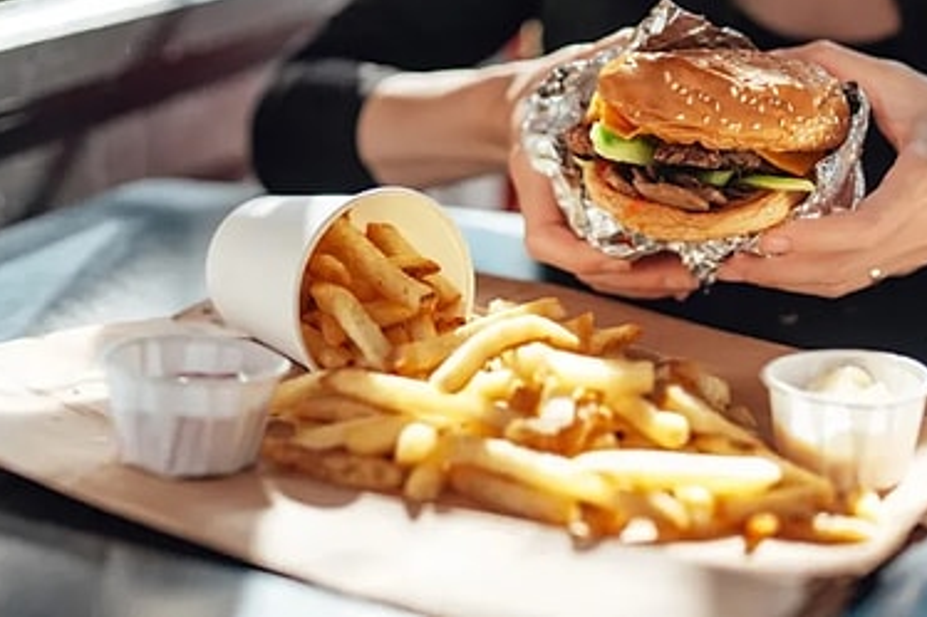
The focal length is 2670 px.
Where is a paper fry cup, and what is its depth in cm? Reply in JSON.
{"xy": [288, 244], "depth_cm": 100.3}
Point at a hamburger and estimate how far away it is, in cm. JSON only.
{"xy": [705, 140], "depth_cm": 104.3}
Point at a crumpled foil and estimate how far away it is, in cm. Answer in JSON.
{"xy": [576, 100], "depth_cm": 112.2}
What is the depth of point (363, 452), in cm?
91.2
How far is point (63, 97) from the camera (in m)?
1.372
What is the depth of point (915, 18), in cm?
130.7
